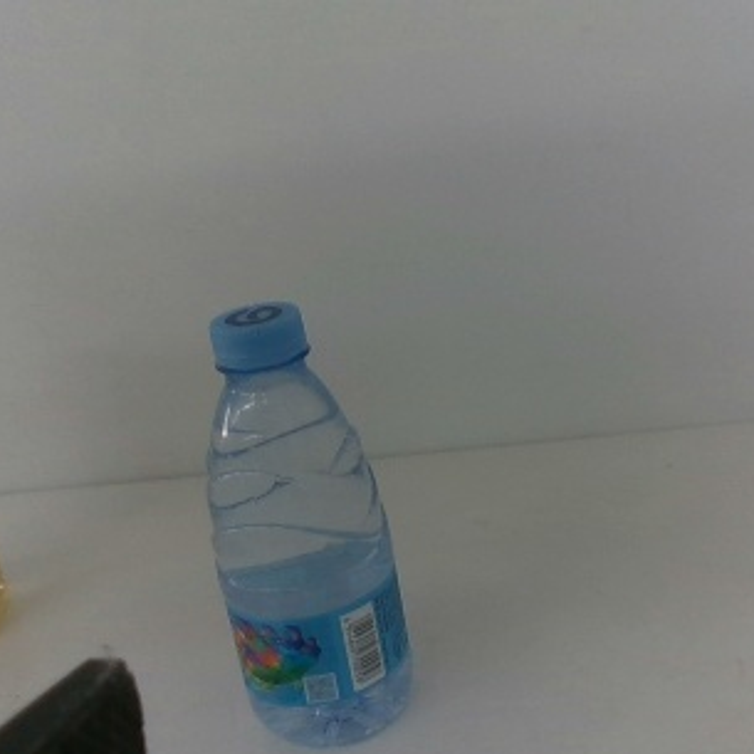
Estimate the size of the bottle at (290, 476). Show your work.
Real size ≈ 16.6 cm
Endpoints: (260, 304), (337, 745)
Apparent size = √((337 - 260)² + (745 - 304)²) = 448 px
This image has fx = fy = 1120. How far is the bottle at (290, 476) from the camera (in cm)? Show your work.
Depth = focal length × real size / apparent size = 1120 × 16.6 / 448 = 41.5 cm
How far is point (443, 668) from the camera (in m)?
0.454
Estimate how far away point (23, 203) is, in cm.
62.2
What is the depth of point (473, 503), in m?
0.582
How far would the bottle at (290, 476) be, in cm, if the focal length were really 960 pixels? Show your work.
Depth = focal length × real size / apparent size = 960 × 16.6 / 448 = 35.6 cm
